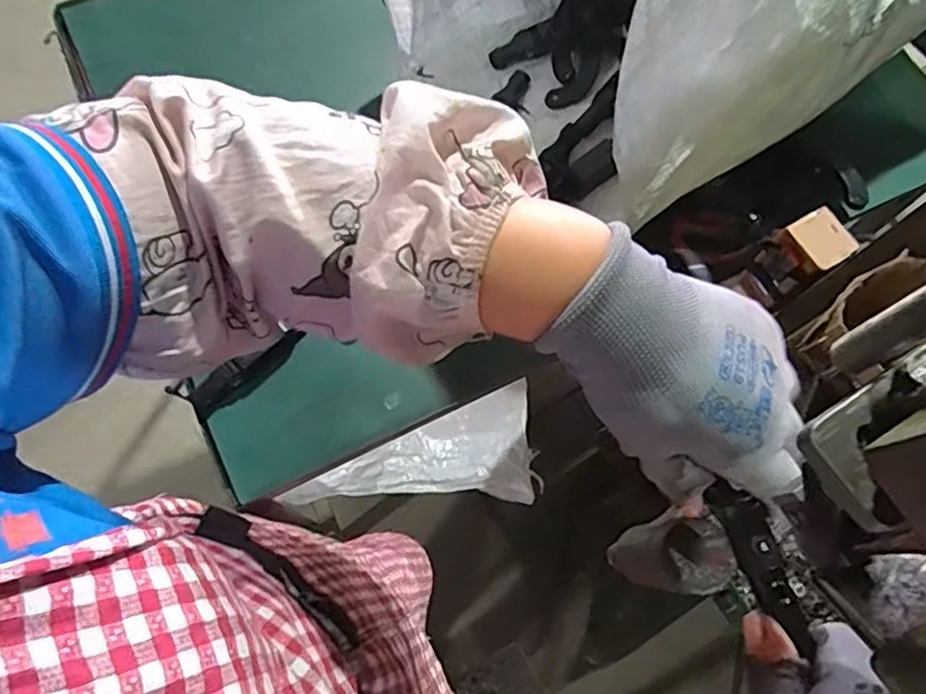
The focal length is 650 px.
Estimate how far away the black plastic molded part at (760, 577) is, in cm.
29.4
